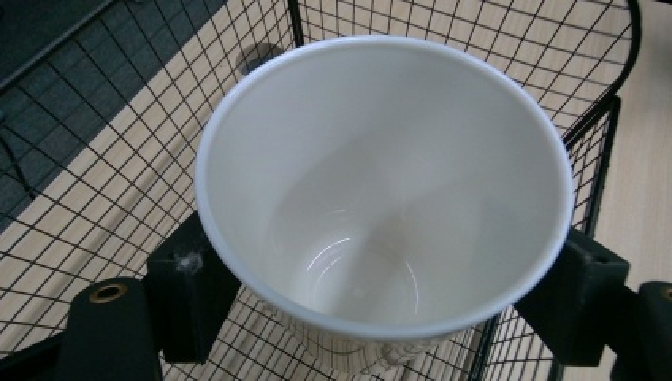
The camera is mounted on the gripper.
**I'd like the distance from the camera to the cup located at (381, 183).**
~107 mm

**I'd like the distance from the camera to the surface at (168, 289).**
~65 mm

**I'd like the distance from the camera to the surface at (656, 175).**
~271 mm

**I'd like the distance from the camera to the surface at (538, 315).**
~78 mm

